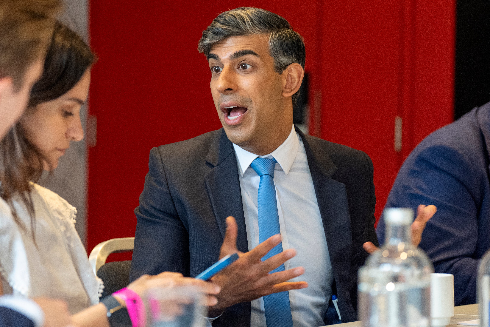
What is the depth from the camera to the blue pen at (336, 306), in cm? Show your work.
Opposite edges: (332, 294), (341, 318)
Actual span across the line of sight ≈ 4.3 cm
Apparent span = √((341 - 332)² + (318 - 294)²) = 26 px
Focal length ≈ 2170 px
Distance from the camera = focal length · actual span / apparent span = 2170 · 4.3 / 26 = 358.9 cm
